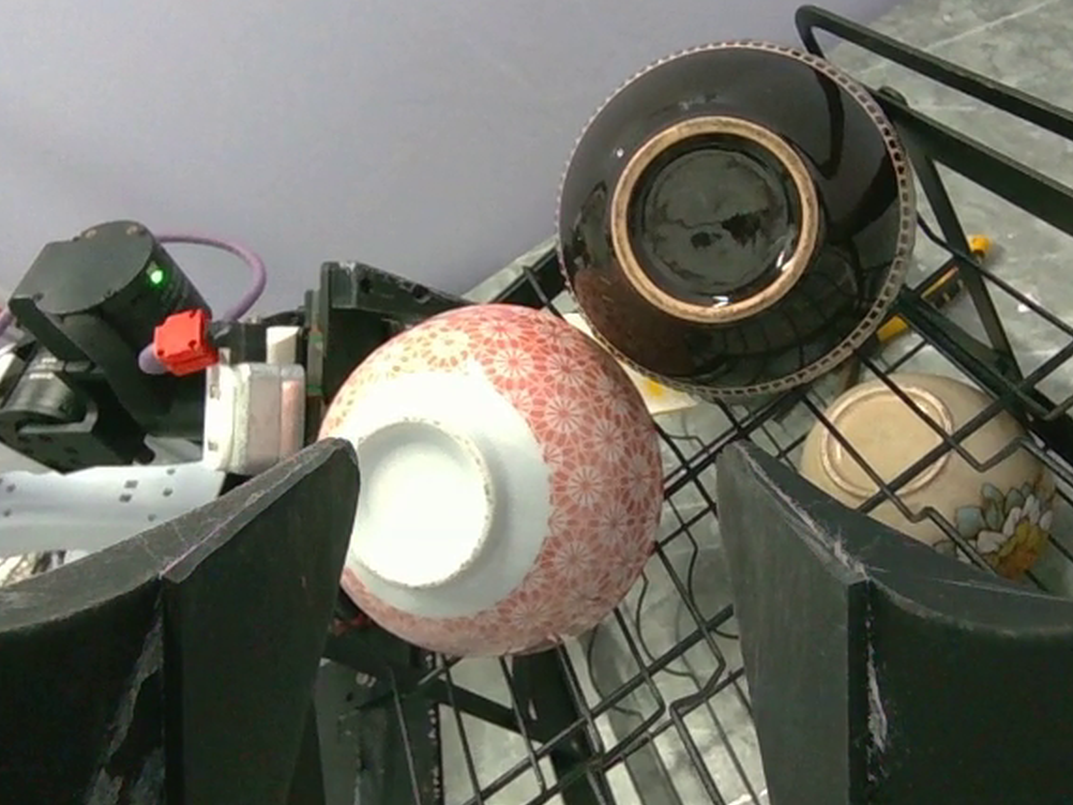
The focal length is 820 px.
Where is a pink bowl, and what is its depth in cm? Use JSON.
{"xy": [490, 413], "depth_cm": 22.7}
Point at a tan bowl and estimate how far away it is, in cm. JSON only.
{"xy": [998, 500], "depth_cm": 33.6}
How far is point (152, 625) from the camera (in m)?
0.077
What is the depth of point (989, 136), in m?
0.536
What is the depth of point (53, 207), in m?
0.686
